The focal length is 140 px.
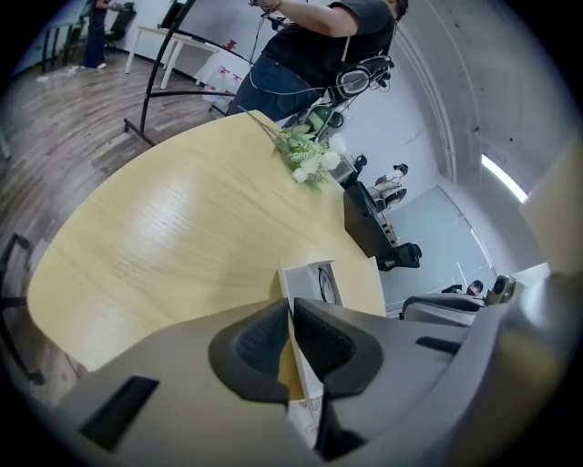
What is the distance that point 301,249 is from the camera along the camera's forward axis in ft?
0.72

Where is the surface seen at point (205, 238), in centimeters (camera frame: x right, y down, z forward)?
(-8.9, 0.6, 12.8)

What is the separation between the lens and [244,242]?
15.8 cm

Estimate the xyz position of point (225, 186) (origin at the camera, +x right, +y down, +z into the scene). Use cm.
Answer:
(-9.0, -6.2, 17.2)

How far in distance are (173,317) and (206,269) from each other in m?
0.05

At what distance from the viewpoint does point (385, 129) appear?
222.2cm

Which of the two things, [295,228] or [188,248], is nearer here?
[188,248]

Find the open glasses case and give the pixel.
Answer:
(304, 276)

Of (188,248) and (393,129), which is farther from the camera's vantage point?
(393,129)

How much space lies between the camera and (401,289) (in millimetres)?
2397

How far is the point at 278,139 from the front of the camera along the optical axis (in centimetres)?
29.6

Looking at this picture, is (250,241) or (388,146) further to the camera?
(388,146)

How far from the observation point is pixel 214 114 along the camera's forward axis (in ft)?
4.91

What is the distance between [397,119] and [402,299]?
12.517 ft

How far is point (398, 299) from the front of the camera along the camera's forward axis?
2351 millimetres

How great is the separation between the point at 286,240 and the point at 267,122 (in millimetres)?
404

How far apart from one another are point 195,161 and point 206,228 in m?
0.10

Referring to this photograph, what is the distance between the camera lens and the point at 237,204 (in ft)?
0.57
